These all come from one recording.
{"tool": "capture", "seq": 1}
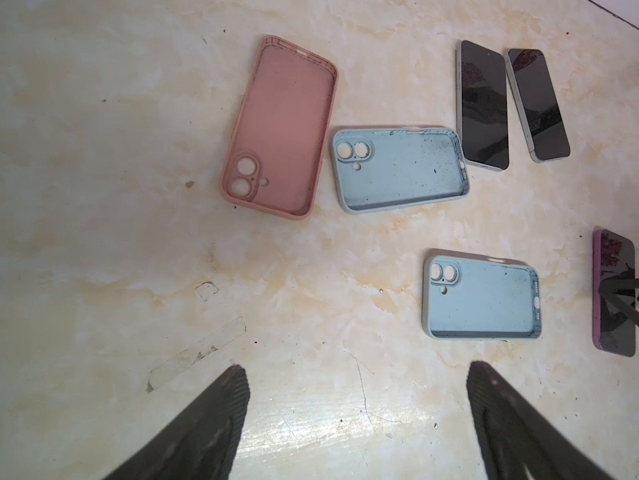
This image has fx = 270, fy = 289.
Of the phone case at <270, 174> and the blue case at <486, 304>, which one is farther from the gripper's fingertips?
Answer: the blue case
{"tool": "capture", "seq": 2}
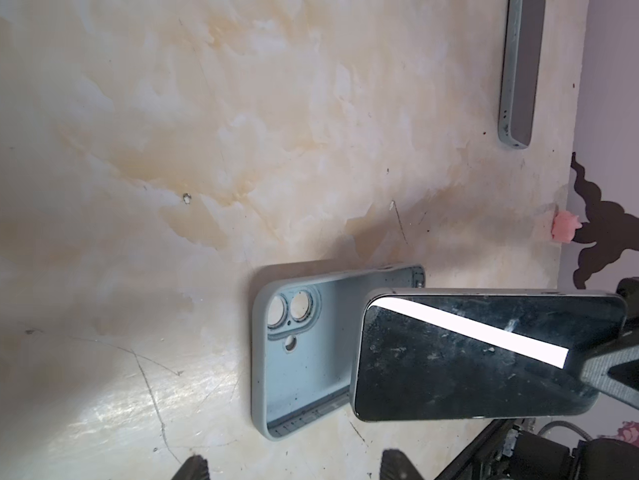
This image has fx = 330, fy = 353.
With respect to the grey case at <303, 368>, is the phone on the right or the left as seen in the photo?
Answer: right
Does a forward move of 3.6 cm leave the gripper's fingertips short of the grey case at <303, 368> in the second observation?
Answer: yes
